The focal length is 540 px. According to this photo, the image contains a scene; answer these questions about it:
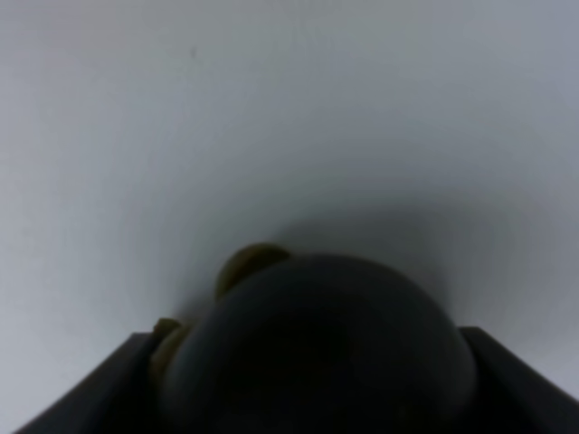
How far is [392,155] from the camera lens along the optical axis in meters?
0.130

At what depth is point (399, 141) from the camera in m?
0.129

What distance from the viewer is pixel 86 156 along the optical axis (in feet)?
0.430

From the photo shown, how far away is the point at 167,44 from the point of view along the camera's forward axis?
0.407ft

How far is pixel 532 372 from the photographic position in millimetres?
106

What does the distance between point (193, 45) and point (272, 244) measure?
0.166ft

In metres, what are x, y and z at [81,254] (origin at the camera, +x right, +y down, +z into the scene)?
(-0.052, 0.009, 0.138)

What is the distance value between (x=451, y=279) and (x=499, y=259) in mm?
13

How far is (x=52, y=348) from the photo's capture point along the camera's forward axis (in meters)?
0.145

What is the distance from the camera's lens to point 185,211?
13.5 centimetres

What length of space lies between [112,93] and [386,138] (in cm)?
6.5

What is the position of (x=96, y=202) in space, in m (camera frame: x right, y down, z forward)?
(-0.047, -0.005, 0.134)

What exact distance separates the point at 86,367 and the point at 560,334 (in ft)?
0.377

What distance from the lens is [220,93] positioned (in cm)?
12.7
